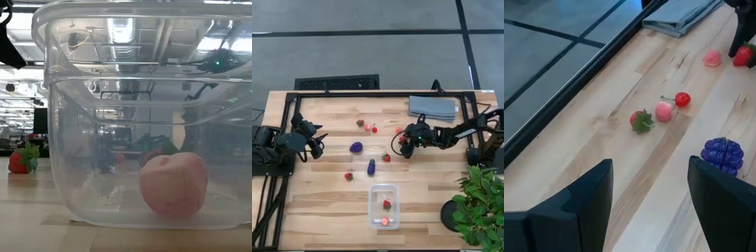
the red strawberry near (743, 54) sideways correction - right: 7.4 in
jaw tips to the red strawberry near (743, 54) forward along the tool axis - 12.4 in
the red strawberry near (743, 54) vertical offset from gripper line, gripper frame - up: 1.7 in
